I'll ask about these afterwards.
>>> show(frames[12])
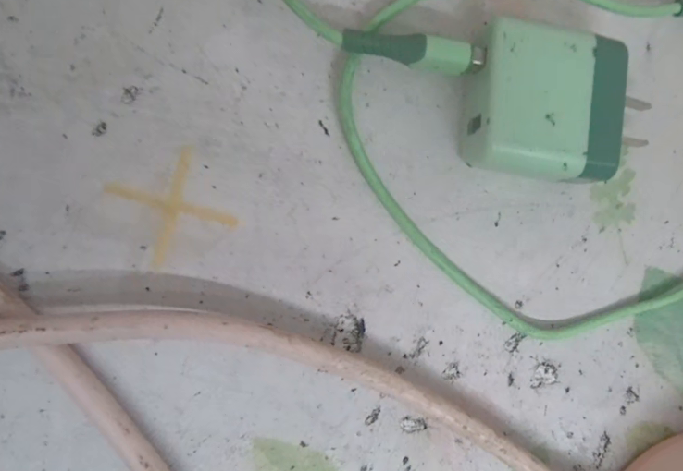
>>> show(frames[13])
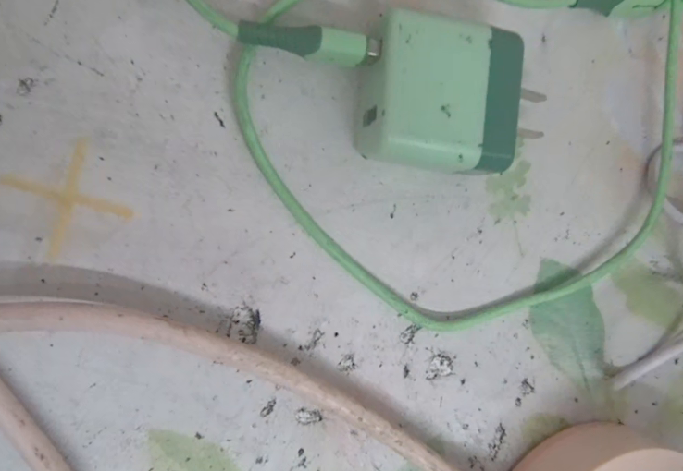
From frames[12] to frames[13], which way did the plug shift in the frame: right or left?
left
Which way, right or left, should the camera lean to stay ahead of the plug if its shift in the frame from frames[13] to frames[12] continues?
right
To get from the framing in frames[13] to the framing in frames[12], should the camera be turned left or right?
left
